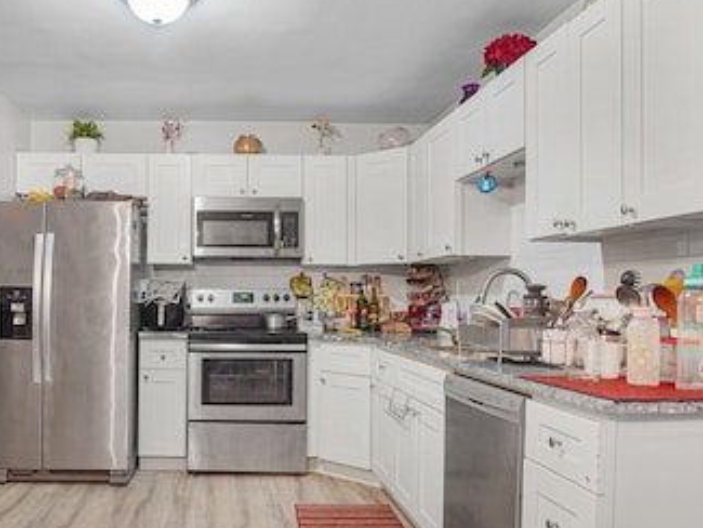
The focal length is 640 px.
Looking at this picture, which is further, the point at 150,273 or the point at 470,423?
the point at 150,273

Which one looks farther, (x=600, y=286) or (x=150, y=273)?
(x=150, y=273)

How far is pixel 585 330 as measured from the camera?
236 centimetres

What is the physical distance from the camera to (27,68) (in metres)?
3.46

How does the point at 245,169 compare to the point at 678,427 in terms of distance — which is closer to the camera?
the point at 678,427

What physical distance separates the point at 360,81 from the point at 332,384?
1818mm

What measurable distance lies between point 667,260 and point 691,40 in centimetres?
80

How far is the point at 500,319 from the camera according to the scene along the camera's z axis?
8.81ft

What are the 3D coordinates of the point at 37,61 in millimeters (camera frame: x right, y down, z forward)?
(-1735, -1127, 3375)

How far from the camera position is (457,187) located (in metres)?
3.62

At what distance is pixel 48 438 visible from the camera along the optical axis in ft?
11.3

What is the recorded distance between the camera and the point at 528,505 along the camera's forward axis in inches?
79.7

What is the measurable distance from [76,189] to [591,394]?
3221mm

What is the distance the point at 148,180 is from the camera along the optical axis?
13.6 ft

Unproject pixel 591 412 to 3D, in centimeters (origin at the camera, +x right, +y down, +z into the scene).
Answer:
(60, 39, 179)

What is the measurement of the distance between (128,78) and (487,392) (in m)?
2.74

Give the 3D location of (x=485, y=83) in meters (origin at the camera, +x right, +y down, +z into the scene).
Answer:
(0.60, -0.85, 3.29)

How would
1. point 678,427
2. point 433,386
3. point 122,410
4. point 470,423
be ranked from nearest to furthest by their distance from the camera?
point 678,427 < point 470,423 < point 433,386 < point 122,410

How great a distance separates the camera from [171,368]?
151 inches

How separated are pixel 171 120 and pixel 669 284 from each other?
11.0ft

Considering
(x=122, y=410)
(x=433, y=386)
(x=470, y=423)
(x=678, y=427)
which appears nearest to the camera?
(x=678, y=427)

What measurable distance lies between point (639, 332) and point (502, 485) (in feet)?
2.05

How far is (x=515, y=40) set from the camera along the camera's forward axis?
123 inches
